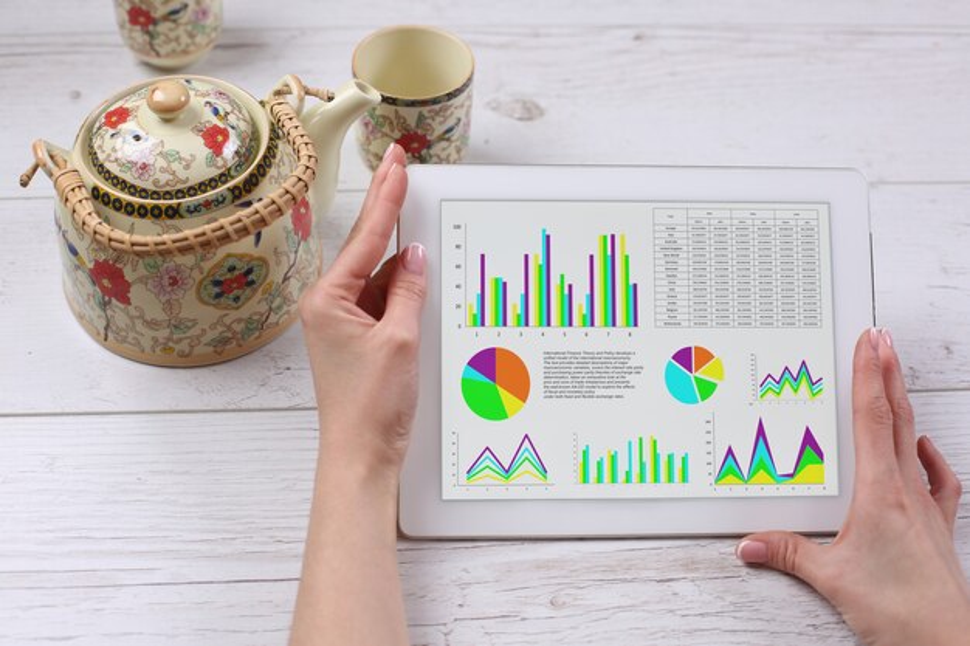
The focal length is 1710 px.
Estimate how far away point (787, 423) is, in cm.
86.5
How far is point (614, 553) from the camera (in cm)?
85.6
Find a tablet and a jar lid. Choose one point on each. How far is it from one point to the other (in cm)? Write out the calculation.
Tablet: pixel (636, 347), depth: about 86.7 cm
Jar lid: pixel (172, 140), depth: about 81.7 cm
Offset in the image plane: about 24.6 cm
Depth offset = 86.7 - 81.7 = 5.0 cm
Straight-line distance = sqrt(offset in the image plane^2 + depth offset^2) = sqrt(24.6^2 + 5.0^2) = 25.1 cm
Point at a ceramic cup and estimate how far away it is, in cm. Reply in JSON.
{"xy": [416, 93], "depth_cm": 97.1}
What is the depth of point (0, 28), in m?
1.031
